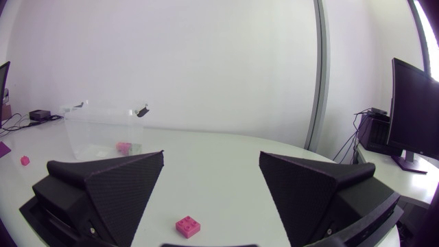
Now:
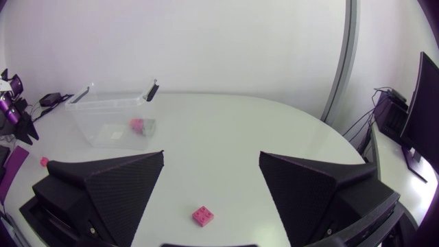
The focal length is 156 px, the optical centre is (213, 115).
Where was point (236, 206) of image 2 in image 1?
[225, 217]
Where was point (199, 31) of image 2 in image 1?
[187, 70]
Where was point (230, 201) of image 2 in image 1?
[218, 213]
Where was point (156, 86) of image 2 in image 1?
[146, 110]
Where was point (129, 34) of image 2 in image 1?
[124, 67]
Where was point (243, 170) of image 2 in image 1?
[229, 187]
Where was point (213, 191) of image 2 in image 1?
[199, 205]
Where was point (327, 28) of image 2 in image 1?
[302, 63]
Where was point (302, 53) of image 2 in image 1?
[280, 89]
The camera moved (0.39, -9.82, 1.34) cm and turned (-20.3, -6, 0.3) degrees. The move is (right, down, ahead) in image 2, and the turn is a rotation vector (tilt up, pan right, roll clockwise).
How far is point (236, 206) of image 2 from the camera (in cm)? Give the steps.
Match in image 1: (225, 217)
Lens distortion: too large to triangulate
Depth ~ 29.8 cm
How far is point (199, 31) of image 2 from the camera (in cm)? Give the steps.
Match in image 1: (187, 70)
Lens distortion: too large to triangulate
Depth ~ 62.1 cm
